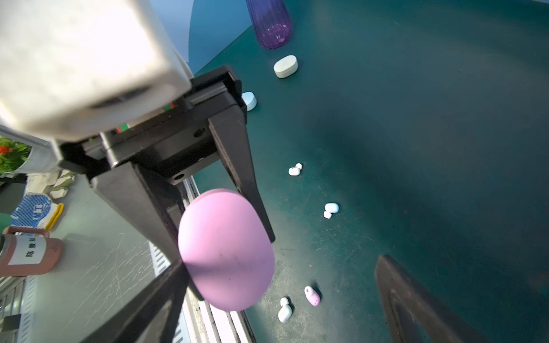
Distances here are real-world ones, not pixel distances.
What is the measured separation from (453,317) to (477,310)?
27.1 cm

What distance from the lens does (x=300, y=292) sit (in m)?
0.29

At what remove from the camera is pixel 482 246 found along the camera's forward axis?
0.807ft

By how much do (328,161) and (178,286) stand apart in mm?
312

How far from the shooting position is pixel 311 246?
12.31 inches

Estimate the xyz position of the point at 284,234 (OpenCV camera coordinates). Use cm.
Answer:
(1.7, 12.0, 33.4)

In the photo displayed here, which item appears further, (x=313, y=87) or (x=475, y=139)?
(x=313, y=87)

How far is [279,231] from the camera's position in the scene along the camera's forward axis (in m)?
0.34

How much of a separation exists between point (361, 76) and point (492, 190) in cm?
28.0

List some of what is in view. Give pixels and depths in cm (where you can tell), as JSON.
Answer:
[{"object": "blue case", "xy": [249, 100]}, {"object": "pale green case", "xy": [285, 66], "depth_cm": 47.2}]

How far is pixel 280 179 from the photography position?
379mm

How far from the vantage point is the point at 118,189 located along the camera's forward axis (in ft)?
0.31

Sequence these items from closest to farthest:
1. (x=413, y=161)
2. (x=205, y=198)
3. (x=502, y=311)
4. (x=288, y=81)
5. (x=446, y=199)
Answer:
(x=205, y=198)
(x=502, y=311)
(x=446, y=199)
(x=413, y=161)
(x=288, y=81)

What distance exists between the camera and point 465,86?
1.093 ft

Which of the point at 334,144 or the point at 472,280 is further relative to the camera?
the point at 334,144

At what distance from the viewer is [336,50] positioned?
46.9cm

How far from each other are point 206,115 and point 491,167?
389 millimetres

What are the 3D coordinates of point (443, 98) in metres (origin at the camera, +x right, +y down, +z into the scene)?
(0.296, -0.100, 0.337)
